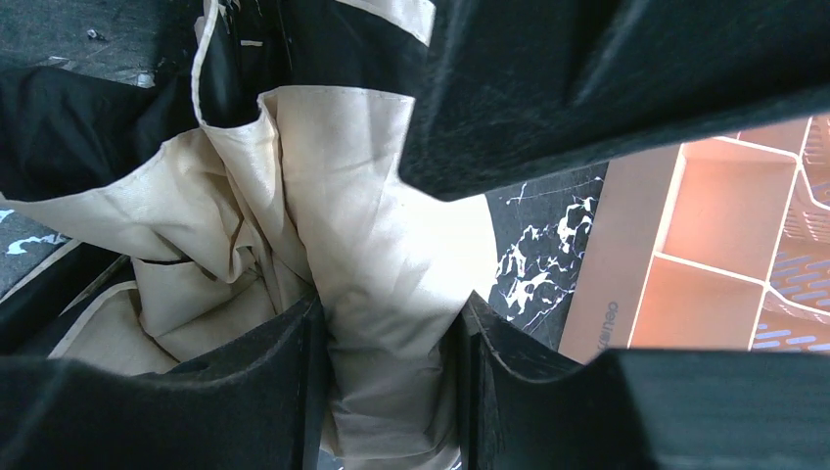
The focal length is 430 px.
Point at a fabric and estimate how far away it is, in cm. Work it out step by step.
Pixel: (266, 211)
Opposite edges: (66, 234), (492, 234)
Size in the image = 492 - 66 = 426 px
True size: about 10.9 cm
Distance from the camera = focal length * true size / size in the image = 430 * 10.9 / 426 = 11.0 cm
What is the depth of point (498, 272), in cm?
22.8
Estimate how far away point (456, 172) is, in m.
0.077
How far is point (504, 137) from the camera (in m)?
0.069
